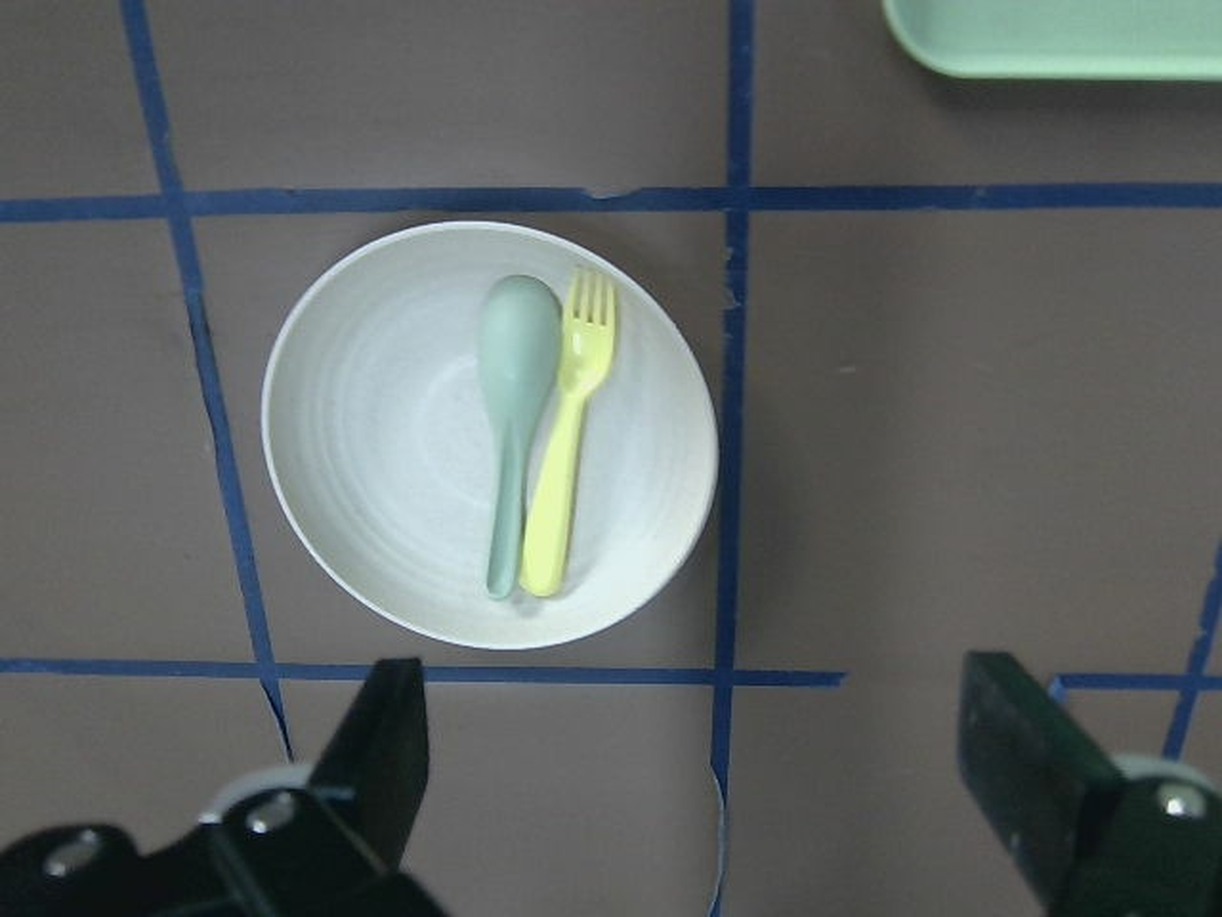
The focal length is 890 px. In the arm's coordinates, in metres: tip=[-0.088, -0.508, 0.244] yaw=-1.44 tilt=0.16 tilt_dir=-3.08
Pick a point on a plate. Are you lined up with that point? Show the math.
Plate: at (379, 457)
Going straight down, the gripper lands at: (670, 345)
Error right in the picture ≈ -0.135 m
Error up in the picture ≈ -0.055 m
Picture right, in the arm's axes = (cos(yaw), sin(yaw)) = (cos(-1.44), sin(-1.44)) = (0.130, -0.991)
Picture up, in the arm's axes = (-sin(yaw), cos(yaw)) = (0.991, 0.130)
Move = error right × picture right + error up × picture up = -0.135 × (0.130, -0.991) + (-0.055) × (0.991, 0.130) = (-0.072, 0.127) m
New position = tip + move = (-0.088, -0.508) + (-0.072, 0.127) = (-0.160, -0.381) m
Length of the move = √((-0.072)² + 0.127²) = 0.146 m
Lined up (within 0.02 m)? 0.146 ≥ 0.02, so no
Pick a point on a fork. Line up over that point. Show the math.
Fork: at (587, 323)
Going straight down, the gripper lands at: (670, 345)
Error right in the picture ≈ -0.036 m
Error up in the picture ≈ 0.009 m
Picture right, in the arm's axes = (cos(yaw), sin(yaw)) = (cos(-1.44), sin(-1.44)) = (0.130, -0.991)
Picture up, in the arm's axes = (-sin(yaw), cos(yaw)) = (0.991, 0.130)
Move = error right × picture right + error up × picture up = -0.036 × (0.130, -0.991) + 0.009 × (0.991, 0.130) = (0.004, 0.037) m
New position = tip + move = (-0.088, -0.508) + (0.004, 0.037) = (-0.084, -0.471) m
Length of the move = √(0.004² + 0.037²) = 0.037 m
Already lined up (within 0.02 m)? 0.037 ≥ 0.02, so no
